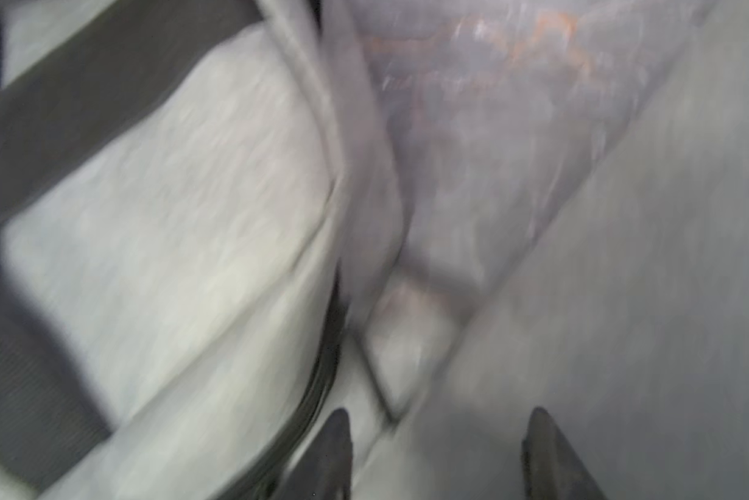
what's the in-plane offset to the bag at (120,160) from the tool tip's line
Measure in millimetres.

Move the gripper 85 mm to the left and 49 mm up.

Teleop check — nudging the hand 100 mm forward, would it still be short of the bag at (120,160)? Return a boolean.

false

